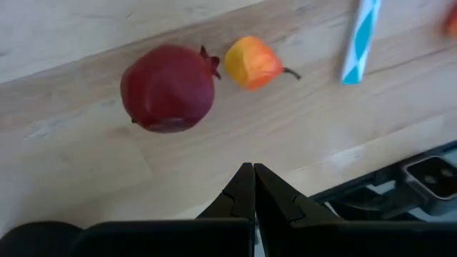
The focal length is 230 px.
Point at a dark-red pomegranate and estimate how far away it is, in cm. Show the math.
Location: (167, 83)
Edges: (120, 85), (214, 91)
Size in pixels = sqrt((214 - 120)**2 + (91 - 85)**2) = 94 px
Actual size ~ 4.5 cm
Distance = focal length * actual size / size in pixels = 230 * 4.5 / 94 = 11.0 cm
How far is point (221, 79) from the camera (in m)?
0.151
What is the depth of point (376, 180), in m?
0.241
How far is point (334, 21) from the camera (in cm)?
15.0
